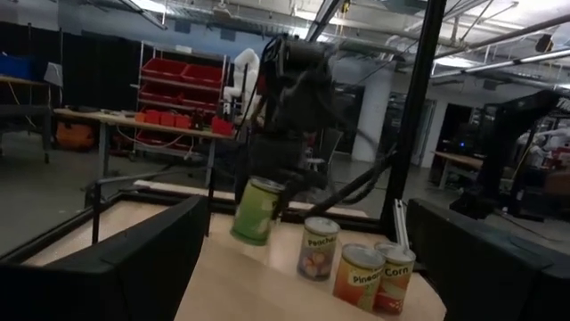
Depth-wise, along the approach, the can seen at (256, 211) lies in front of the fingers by 30.2cm.
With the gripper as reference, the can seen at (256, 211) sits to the left.
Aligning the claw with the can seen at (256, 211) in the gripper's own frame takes 5.9cm to the left and 17.0cm down.
